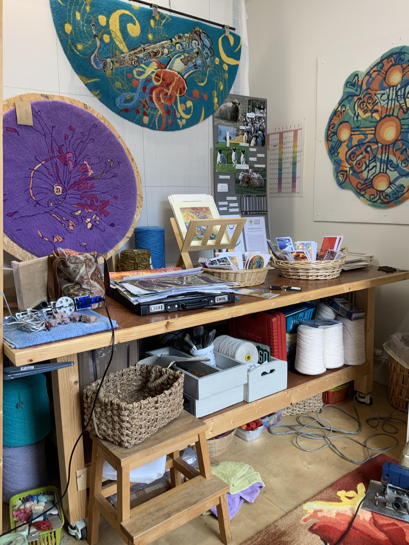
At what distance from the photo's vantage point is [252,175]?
9.25 feet

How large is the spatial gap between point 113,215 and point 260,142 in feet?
4.15

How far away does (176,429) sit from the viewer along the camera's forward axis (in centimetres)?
134

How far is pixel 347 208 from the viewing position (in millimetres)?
2779

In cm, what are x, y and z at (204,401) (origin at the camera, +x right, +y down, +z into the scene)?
(0, 49, 162)

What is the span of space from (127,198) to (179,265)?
439 mm

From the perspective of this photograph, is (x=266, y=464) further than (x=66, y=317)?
Yes

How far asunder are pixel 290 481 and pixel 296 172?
83.3 inches

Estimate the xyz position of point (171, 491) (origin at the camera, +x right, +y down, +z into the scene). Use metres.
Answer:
(-0.10, 0.69, 1.34)

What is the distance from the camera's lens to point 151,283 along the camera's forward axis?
1.66 meters

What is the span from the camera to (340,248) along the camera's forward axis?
92.4 inches

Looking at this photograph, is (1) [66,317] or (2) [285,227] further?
(2) [285,227]

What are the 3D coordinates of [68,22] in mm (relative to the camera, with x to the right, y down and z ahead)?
(-652, -1201, 2045)

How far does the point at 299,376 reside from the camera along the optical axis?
208cm

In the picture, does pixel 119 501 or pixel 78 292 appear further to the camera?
pixel 78 292

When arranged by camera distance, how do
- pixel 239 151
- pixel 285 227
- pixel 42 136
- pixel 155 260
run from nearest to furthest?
pixel 42 136, pixel 155 260, pixel 239 151, pixel 285 227

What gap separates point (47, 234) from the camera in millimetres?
1856

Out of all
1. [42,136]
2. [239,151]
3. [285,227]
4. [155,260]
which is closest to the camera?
[42,136]

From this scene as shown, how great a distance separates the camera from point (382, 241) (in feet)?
8.58

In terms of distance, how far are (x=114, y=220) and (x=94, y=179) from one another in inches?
8.4

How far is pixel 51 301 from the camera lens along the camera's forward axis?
149 cm

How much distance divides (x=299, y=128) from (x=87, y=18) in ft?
5.24

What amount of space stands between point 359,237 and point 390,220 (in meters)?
0.24
